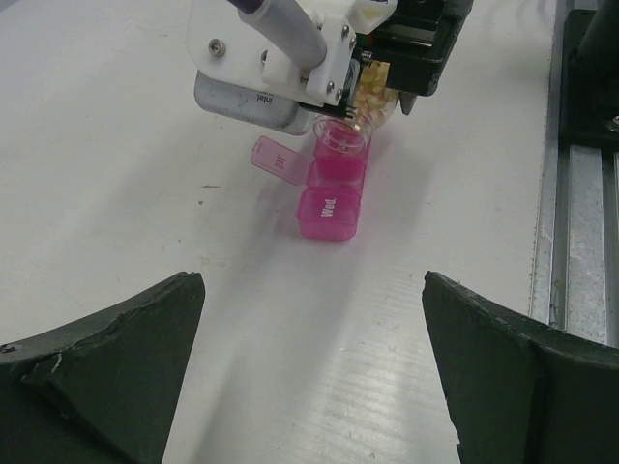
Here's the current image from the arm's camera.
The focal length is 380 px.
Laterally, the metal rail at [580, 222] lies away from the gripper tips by 0.180m right.
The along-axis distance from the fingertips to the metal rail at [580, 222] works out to 0.088m.
